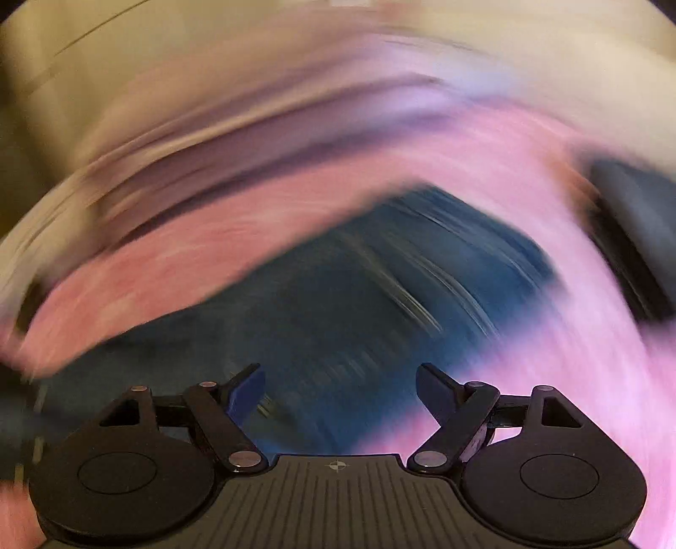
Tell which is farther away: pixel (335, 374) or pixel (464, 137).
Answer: Pixel (464, 137)
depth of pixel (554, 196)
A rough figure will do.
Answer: 0.32 meters
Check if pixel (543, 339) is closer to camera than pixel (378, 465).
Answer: No
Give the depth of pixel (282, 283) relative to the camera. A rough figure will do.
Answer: 0.32 meters
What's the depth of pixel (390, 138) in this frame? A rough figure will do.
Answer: 0.53 meters
